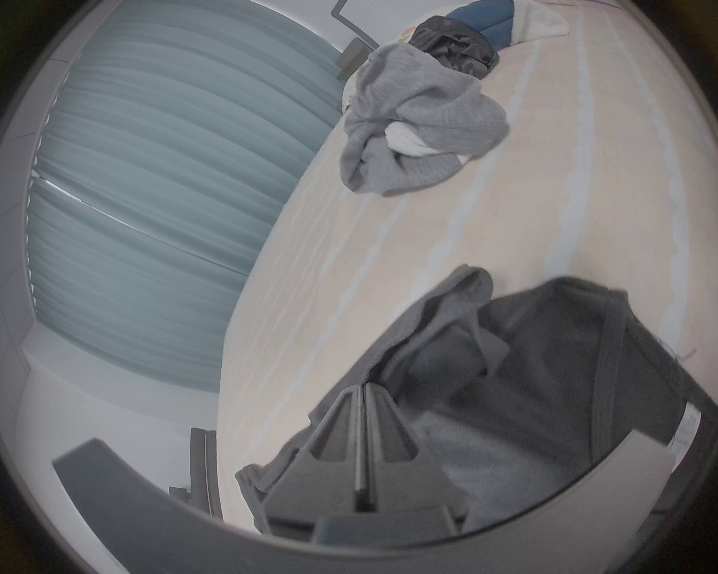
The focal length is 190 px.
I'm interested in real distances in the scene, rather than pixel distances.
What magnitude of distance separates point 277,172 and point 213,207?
471 mm

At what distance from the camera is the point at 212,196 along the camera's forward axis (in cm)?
97.6

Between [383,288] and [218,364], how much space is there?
2.195 meters

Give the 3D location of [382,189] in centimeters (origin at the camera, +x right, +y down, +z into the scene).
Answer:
(2.7, -11.0, 20.4)

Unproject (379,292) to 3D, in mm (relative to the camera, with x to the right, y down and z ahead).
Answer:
(19, 4, 176)

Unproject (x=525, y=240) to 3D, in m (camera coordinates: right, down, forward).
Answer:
(0.102, -0.029, 0.093)

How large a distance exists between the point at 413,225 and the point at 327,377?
0.570 ft

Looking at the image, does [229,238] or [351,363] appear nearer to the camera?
[351,363]

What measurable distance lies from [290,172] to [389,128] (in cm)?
118.6

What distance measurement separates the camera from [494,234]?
4.36 inches

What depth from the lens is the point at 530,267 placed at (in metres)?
0.088

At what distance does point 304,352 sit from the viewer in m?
0.240

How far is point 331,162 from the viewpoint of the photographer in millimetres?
501

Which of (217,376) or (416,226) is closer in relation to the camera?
(416,226)

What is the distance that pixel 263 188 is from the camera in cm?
108.8

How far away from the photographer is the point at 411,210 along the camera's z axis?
0.180 m

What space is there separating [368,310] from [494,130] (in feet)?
0.637

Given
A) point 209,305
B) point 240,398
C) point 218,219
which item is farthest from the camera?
point 209,305

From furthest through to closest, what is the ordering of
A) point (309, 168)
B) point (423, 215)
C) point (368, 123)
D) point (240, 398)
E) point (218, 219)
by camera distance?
point (218, 219) > point (309, 168) > point (240, 398) > point (368, 123) > point (423, 215)

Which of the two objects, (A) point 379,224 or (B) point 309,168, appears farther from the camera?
(B) point 309,168

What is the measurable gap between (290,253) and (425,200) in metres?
0.360

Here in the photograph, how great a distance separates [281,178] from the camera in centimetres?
110.4

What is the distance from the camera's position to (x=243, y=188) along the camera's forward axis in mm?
1035
